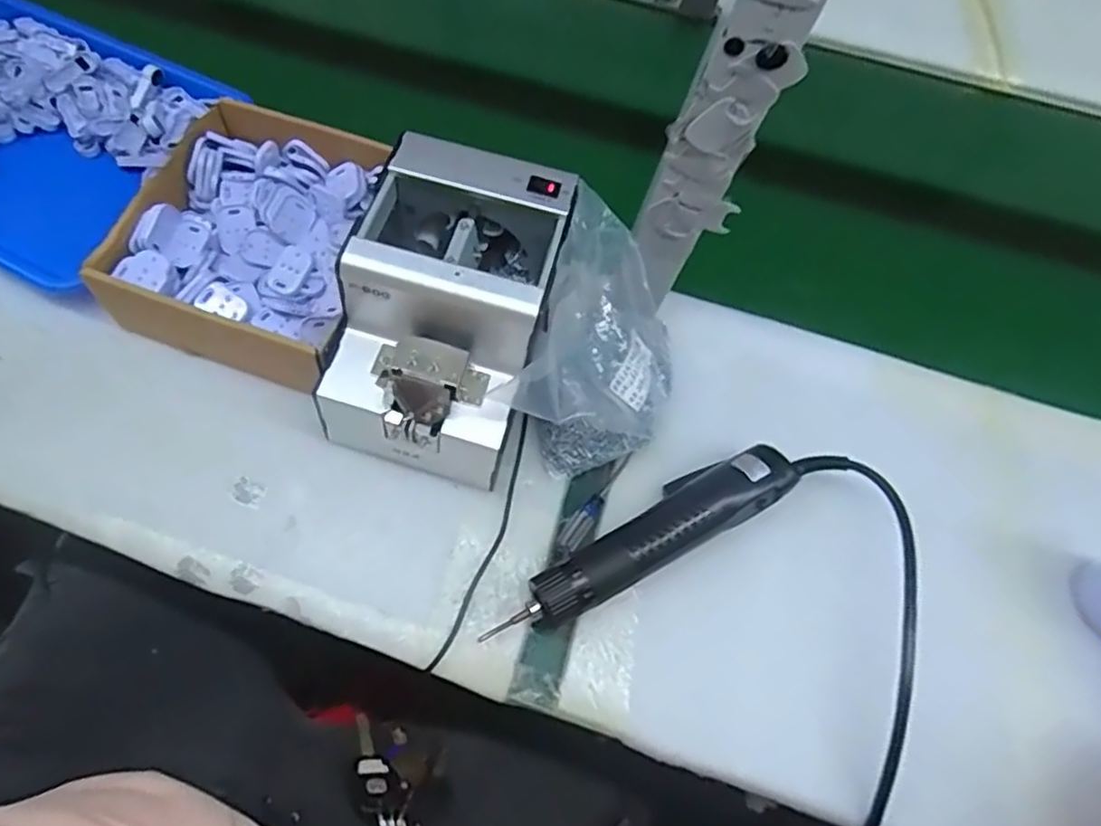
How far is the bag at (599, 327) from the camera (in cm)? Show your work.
Opposite edges: (631, 233), (550, 468)
Real size ≈ 16.7 cm
Size in pixels = √((631 − 550)² + (468 − 233)²) = 249 px
Focal length ≈ 680 px
Depth = focal length × real size / size in pixels = 680 × 16.7 / 249 = 45.6 cm
